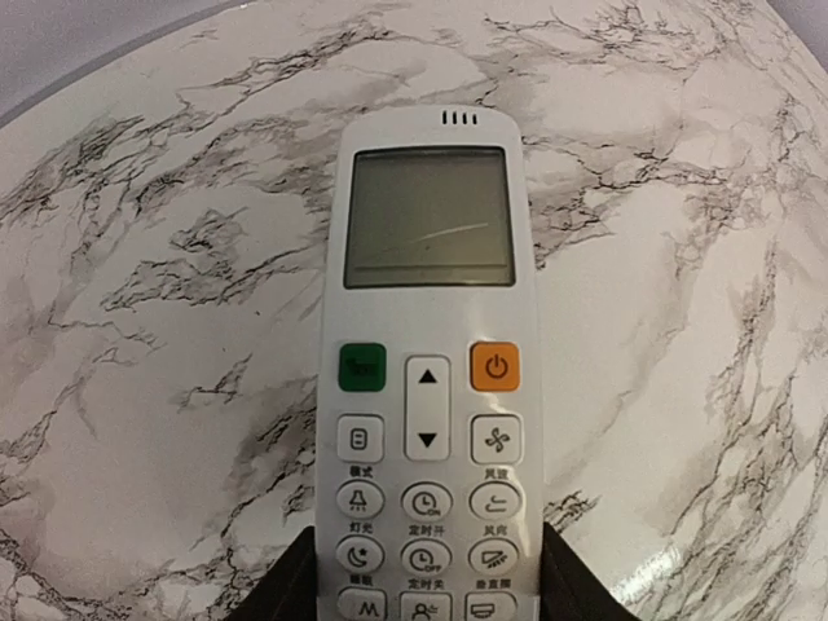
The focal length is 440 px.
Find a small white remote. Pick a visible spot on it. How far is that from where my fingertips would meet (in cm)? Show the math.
Where the fingertips would meet: pixel (426, 546), depth ≈ 9.3 cm
Small white remote: pixel (430, 434), depth ≈ 8.0 cm
Forward = object depth - fingertip depth = 8.0 - 9.3 = -1.3 cm
Right of the fingertips ≈ 0.0 cm
Down from the fingertips ≈ -3.2 cm
Total distance = sqrt(forward^2 + right^2 + down^2) = sqrt((-1.3)^2 + 0.0^2 + (-3.2)^2) = 3.5 cm
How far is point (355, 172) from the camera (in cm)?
9.8
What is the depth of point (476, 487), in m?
0.077
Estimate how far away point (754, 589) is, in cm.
15.3
